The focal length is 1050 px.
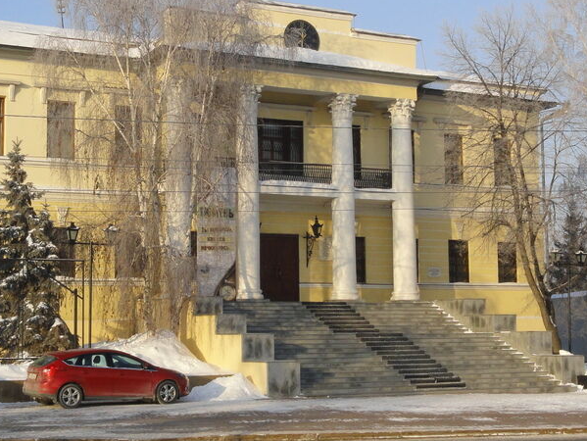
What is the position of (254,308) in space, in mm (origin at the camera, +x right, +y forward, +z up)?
(-1280, 34382, -2865)

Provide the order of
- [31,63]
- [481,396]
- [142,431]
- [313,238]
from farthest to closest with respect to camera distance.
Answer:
[313,238]
[31,63]
[481,396]
[142,431]

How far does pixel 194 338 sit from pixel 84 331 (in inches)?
202

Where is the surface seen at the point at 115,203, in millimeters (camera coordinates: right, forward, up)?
(-5409, 31939, 520)

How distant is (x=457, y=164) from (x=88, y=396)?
22.6m

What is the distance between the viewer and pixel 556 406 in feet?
84.9

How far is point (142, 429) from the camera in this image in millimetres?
19904

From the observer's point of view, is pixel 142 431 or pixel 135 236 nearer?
pixel 142 431

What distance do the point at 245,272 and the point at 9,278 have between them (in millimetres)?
8222

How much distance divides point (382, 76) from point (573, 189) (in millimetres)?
8275

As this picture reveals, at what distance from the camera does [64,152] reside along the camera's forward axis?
34.7 meters

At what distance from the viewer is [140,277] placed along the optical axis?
103ft

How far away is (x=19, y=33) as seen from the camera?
37589 millimetres

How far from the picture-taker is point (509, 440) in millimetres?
19132

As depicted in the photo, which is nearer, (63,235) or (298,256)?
(63,235)

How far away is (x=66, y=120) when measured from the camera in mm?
34490

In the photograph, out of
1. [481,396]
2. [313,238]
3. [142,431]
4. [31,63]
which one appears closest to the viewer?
[142,431]

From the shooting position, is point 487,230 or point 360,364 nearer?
point 360,364

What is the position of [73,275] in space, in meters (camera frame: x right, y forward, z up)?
(-6.79, 32.43, -1.70)

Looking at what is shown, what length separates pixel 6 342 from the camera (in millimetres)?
30828

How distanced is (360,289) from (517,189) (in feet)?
23.9

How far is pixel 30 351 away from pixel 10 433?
11.7 metres

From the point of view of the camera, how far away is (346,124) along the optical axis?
38647 mm
